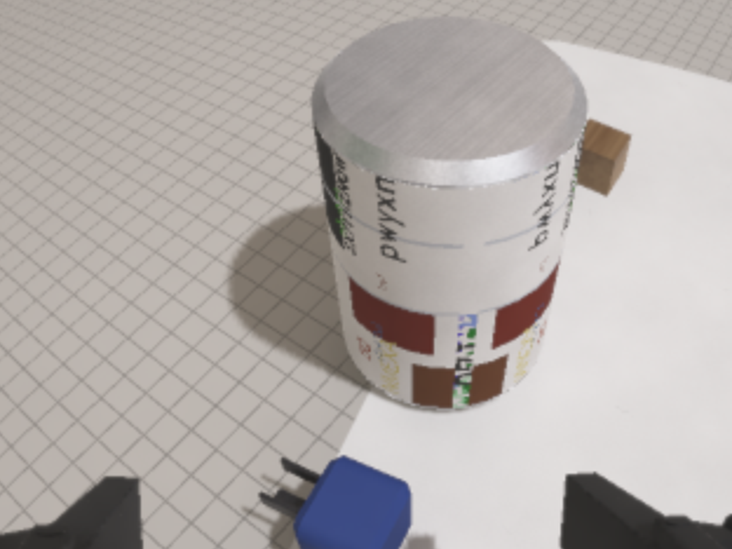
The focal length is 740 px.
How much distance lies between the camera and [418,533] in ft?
0.73

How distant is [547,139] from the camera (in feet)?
0.56

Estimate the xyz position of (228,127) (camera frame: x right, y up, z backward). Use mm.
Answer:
(-68, 73, -360)

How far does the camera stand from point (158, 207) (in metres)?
0.33

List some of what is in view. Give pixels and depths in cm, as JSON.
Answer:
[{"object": "block", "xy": [601, 156], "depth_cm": 29.9}, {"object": "can", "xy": [446, 202], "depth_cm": 17.3}, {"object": "charger", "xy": [348, 519], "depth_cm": 19.4}]

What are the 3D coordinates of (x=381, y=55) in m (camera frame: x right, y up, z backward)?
(0.005, 0.060, -0.199)

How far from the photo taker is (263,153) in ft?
1.13

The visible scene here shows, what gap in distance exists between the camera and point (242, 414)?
10.02 inches

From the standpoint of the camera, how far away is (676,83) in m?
0.36

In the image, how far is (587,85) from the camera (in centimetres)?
36.5

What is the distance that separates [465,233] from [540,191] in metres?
0.02

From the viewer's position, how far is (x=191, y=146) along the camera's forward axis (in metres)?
0.35
